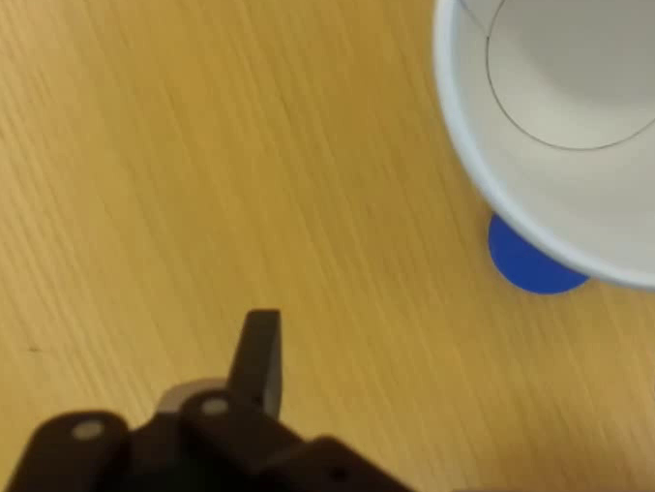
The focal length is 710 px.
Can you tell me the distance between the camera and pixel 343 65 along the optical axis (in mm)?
233

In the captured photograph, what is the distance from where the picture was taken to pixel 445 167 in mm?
235

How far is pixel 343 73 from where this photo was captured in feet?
0.768

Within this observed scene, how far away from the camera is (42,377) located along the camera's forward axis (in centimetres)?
28.4

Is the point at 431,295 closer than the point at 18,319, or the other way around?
the point at 431,295

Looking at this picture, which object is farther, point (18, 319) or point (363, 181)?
point (18, 319)

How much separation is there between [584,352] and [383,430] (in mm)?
77

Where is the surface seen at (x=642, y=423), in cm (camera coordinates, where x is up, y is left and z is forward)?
(-6.1, -10.9, 24.5)

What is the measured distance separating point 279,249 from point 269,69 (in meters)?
0.062

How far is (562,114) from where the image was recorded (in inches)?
8.82

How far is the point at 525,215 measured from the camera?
129 millimetres

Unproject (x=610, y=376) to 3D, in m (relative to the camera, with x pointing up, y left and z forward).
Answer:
(-0.045, -0.097, 0.243)

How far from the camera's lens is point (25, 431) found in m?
0.292

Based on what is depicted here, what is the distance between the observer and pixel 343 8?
9.02 inches

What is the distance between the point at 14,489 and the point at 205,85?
17.1 cm

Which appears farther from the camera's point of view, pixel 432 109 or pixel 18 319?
pixel 18 319

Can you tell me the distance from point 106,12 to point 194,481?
0.600ft
